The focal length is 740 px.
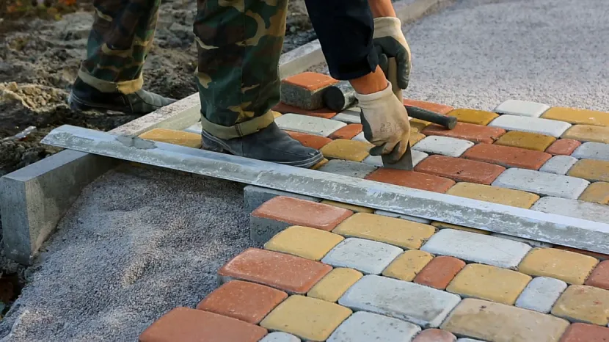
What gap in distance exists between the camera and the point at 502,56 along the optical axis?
3605 millimetres

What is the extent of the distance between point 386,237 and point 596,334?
559mm

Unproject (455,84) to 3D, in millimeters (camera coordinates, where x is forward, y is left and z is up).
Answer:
(3236, -659, 377)

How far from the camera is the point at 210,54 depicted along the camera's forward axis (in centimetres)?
226

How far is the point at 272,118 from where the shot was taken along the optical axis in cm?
242

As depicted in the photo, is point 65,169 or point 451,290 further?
point 65,169

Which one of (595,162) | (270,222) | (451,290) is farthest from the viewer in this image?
(595,162)

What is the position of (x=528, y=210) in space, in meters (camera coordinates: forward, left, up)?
(1.92, -0.58, -0.10)

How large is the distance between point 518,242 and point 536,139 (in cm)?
79

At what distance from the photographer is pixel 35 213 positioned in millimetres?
2141

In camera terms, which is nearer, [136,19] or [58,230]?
[58,230]

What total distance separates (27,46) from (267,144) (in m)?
1.78

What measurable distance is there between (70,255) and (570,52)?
104 inches

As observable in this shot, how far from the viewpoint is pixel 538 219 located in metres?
1.86

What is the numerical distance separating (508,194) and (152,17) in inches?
56.8

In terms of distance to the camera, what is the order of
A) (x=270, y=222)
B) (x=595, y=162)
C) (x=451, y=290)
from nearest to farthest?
(x=451, y=290)
(x=270, y=222)
(x=595, y=162)

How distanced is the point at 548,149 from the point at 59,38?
2458 mm

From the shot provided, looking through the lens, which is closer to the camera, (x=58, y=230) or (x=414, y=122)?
(x=58, y=230)

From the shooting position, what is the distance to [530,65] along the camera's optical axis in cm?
346

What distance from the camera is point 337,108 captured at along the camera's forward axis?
2.84 meters

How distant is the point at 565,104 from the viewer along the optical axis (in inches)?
118

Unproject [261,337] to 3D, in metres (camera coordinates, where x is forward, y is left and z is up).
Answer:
(1.50, 0.09, -0.34)

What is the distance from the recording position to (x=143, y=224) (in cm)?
213
